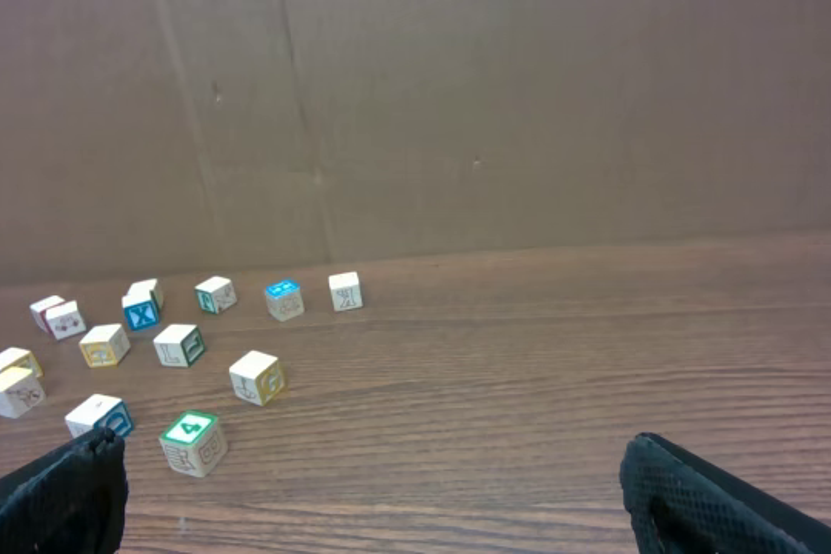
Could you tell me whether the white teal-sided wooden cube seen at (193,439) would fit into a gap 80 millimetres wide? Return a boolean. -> True
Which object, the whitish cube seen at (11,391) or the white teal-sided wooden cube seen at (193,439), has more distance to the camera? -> Farther: the whitish cube
